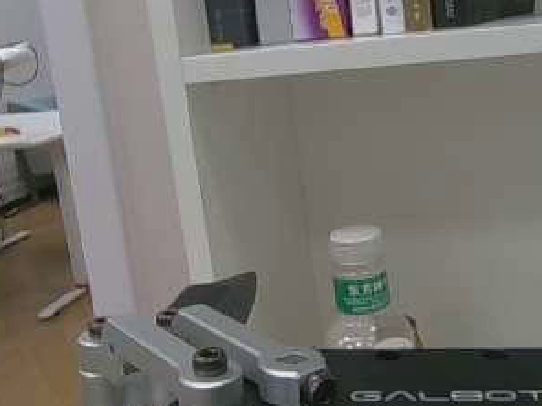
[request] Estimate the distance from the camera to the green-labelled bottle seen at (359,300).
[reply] 0.519 m.
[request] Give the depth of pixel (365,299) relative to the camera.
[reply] 0.518 m.
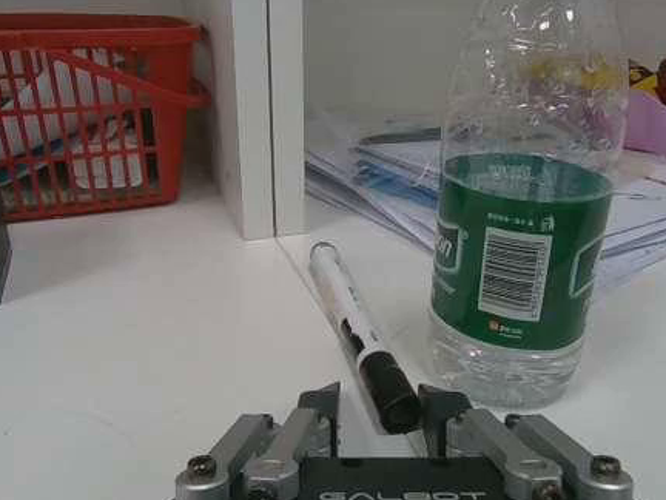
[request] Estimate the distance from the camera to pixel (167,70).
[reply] 0.370 m.
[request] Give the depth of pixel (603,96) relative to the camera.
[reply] 0.174 m.
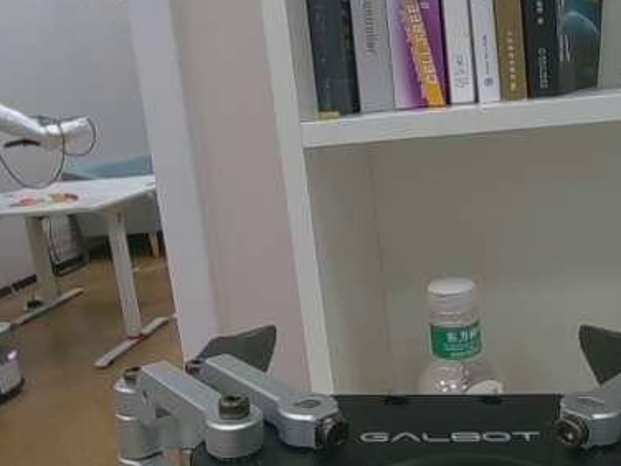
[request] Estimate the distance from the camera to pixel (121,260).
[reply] 3.179 m.
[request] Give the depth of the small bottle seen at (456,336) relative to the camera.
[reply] 0.499 m.
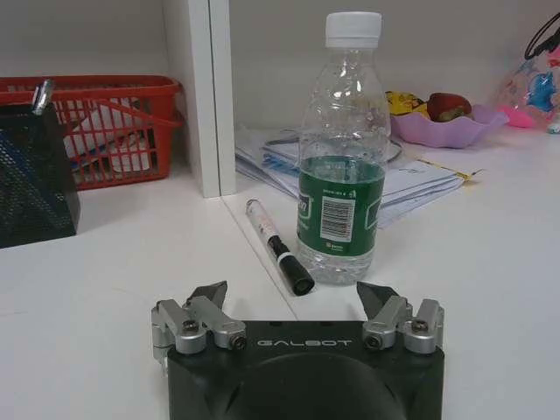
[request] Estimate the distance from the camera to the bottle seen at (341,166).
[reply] 0.207 m.
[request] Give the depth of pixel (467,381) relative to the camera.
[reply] 0.182 m.
